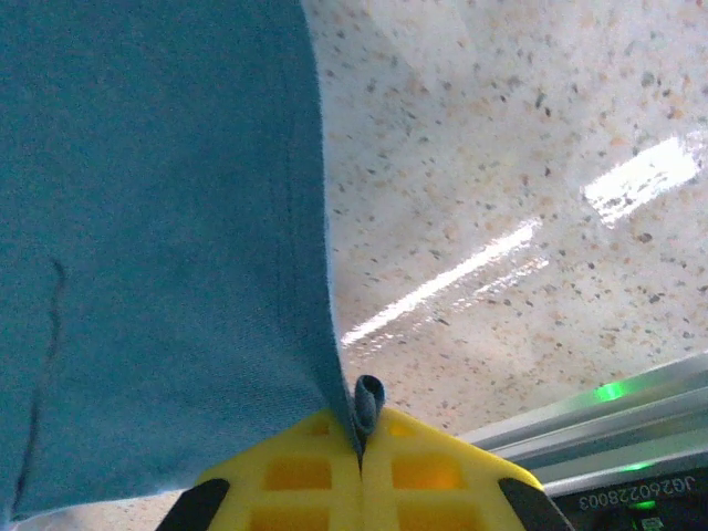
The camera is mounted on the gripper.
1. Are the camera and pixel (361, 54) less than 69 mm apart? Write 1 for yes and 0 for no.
0
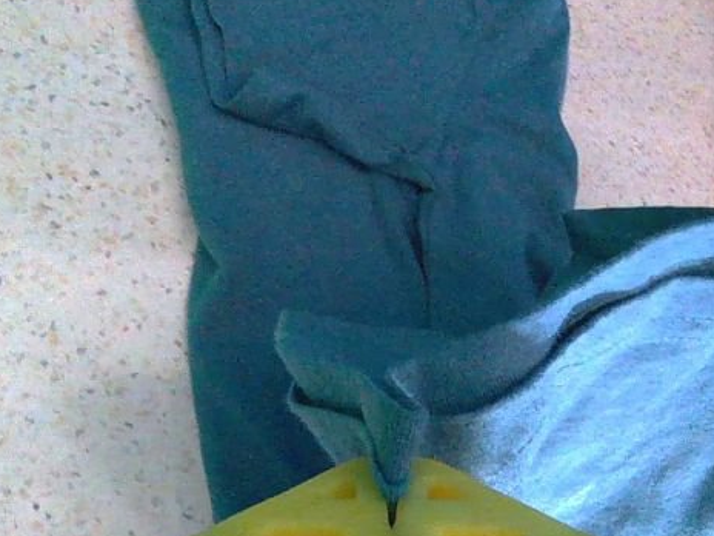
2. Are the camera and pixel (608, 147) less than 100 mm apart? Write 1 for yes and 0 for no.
0
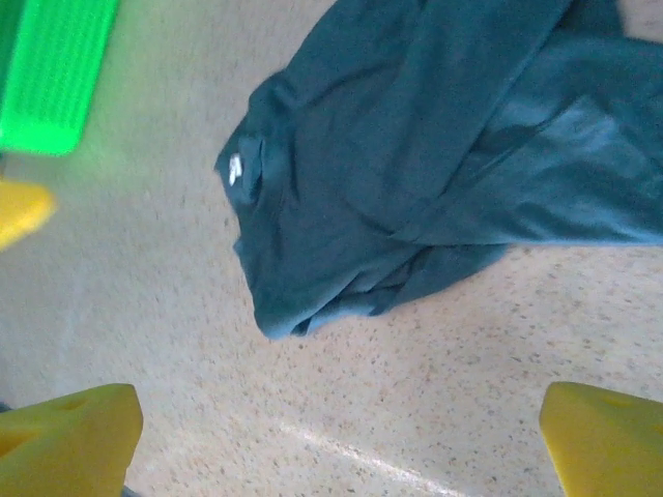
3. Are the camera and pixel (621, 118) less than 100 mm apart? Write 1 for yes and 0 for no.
0
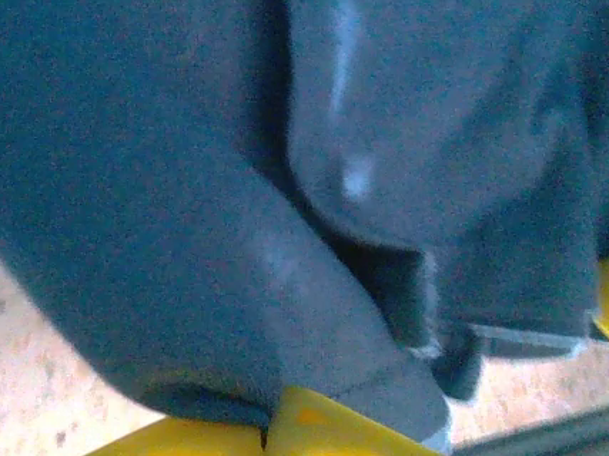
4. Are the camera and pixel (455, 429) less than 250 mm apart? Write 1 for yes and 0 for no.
1
